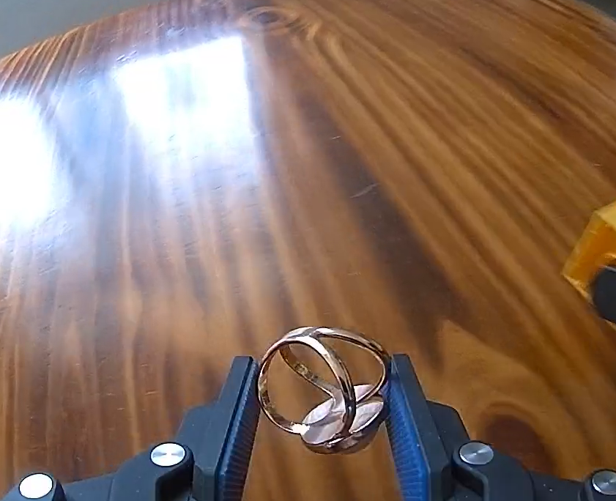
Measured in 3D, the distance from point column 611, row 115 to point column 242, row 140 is 27.3 centimetres.
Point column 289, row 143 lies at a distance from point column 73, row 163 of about 15.1 centimetres.
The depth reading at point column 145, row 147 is 27.8 centimetres.
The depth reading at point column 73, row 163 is 27.7 centimetres.
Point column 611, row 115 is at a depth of 27.5 centimetres.
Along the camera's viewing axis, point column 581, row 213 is 20.9 centimetres out.
